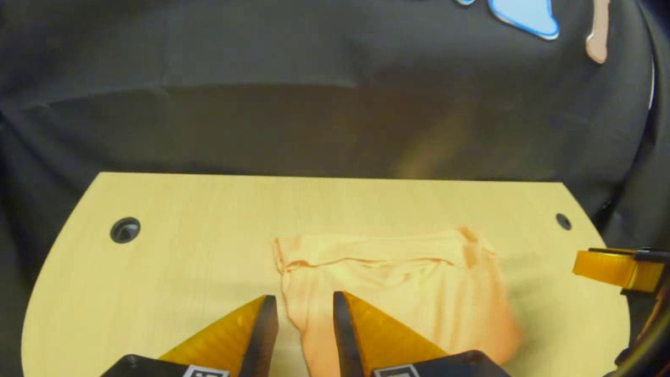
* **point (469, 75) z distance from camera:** 38.0 centimetres.
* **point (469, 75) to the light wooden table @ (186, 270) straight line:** 56.8 centimetres.
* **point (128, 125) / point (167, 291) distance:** 31.9 centimetres.
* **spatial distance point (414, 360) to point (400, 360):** 0.5 centimetres.
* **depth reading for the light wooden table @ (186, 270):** 34.1 centimetres.
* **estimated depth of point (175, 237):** 38.1 centimetres.
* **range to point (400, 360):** 7.6 centimetres.
